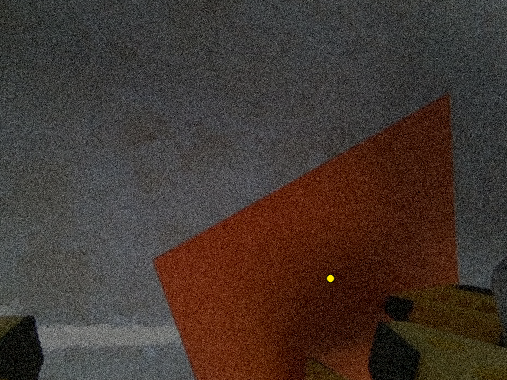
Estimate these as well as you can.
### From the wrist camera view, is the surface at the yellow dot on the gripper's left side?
No.

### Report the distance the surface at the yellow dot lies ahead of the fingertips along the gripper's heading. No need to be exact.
107mm along the approach axis.

